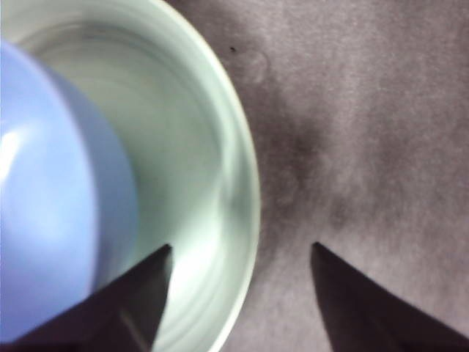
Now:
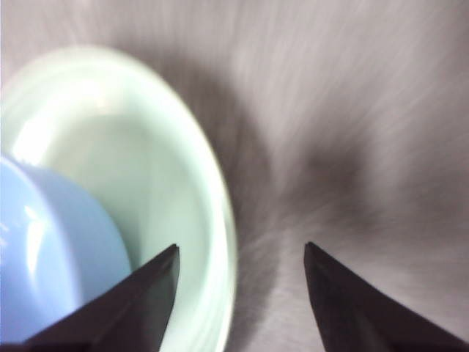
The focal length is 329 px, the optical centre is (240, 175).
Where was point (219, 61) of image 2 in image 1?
out of view
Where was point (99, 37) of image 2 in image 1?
out of view
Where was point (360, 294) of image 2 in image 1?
on the gripper
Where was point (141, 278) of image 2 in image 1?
on the gripper
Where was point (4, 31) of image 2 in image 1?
out of view
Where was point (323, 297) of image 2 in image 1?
on the gripper
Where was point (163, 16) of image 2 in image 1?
out of view
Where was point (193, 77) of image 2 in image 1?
out of view
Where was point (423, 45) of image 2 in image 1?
out of view
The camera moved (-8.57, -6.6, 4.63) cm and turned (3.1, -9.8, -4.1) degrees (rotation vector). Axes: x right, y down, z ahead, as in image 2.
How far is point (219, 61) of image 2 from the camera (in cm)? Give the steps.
In image 1: out of view, so can't triangulate
Depth by eye ≈ 16.6 cm
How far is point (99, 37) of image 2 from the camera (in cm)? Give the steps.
In image 1: out of view, so can't triangulate
Depth by eye ≈ 20.3 cm
